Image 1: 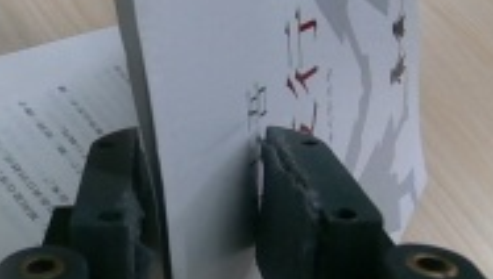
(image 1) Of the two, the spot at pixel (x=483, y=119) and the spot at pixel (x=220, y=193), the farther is the spot at pixel (x=483, y=119).
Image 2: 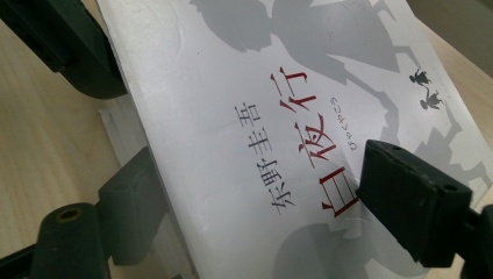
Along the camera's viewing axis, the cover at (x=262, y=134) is 8 cm out.
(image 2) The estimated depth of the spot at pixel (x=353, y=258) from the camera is 8 cm.
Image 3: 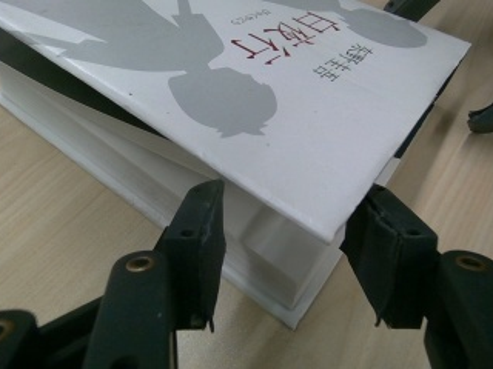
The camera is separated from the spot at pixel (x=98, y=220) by 16 cm.
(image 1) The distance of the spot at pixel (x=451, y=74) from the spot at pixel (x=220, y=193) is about 33 cm.
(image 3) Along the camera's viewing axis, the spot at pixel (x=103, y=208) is 16 cm out.
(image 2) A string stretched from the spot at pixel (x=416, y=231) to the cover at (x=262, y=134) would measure 5 cm.
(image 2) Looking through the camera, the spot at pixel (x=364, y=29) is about 12 cm away.
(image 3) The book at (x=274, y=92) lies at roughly 9 cm from the camera.
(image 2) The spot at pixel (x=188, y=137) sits 7 cm from the camera.
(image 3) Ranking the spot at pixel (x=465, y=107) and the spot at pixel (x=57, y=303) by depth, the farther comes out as the spot at pixel (x=465, y=107).
